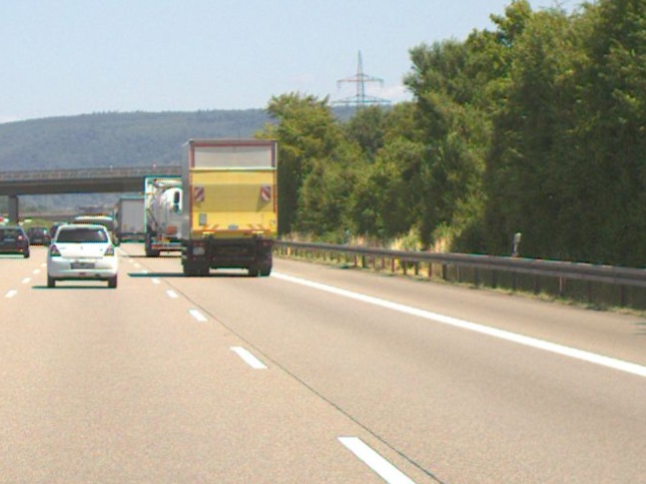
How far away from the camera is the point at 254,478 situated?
20.1 m

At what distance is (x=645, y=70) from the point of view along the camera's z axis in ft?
260

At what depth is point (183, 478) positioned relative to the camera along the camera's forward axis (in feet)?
65.8

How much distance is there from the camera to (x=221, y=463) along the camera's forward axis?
2177cm

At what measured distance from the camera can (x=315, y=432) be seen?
2471 centimetres

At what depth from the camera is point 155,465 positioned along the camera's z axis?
21124 mm
